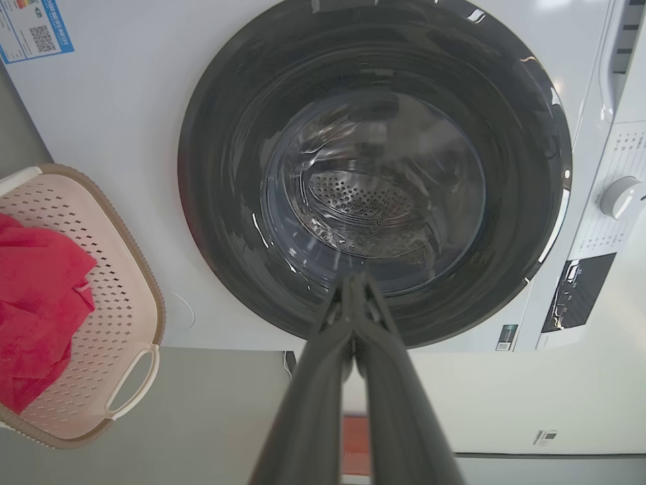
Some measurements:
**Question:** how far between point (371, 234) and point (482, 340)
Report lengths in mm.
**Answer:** 285 millimeters

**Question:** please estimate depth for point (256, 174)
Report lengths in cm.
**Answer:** 44 centimeters

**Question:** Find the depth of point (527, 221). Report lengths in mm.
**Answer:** 394 millimeters

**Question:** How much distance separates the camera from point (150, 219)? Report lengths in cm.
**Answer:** 53 centimeters

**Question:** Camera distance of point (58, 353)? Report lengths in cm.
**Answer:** 47 centimeters

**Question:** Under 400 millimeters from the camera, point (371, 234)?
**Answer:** nope

